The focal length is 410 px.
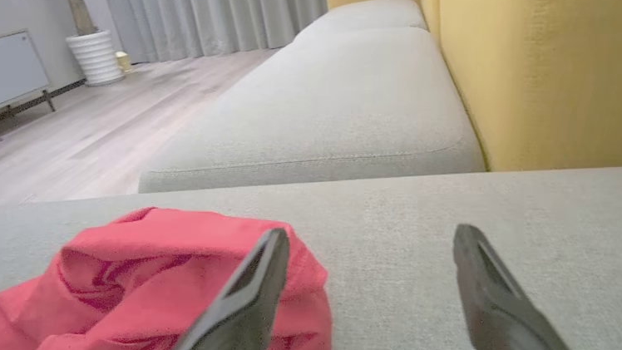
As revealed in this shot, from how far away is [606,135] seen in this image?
0.45 meters

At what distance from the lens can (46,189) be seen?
5.341 feet

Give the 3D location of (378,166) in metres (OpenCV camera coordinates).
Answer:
(0.098, -0.012, 0.588)

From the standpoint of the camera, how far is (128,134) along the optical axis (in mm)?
2090

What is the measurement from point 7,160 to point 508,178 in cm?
230.0

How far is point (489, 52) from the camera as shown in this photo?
1.947ft

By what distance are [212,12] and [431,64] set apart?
331.6 centimetres

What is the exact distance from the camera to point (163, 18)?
3.96 metres

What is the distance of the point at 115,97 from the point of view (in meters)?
2.94

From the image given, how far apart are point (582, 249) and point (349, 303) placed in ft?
0.56

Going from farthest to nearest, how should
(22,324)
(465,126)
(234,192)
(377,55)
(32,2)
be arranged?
(32,2) → (377,55) → (465,126) → (234,192) → (22,324)

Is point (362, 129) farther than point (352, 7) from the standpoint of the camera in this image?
No

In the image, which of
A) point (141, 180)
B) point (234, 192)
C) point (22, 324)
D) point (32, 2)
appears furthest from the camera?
point (32, 2)

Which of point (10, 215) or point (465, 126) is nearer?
point (10, 215)

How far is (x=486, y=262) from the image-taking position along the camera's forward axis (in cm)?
8.7

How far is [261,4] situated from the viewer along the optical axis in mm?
3735

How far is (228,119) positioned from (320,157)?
0.23 m

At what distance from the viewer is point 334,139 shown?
62.8 cm

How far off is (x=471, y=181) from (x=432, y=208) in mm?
73

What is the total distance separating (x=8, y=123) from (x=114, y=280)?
3130 mm

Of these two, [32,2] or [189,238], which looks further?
[32,2]

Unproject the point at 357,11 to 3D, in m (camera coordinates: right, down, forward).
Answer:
(0.247, -0.843, 2.162)

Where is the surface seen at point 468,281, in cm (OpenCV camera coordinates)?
(3.5, 2.4, 8.6)
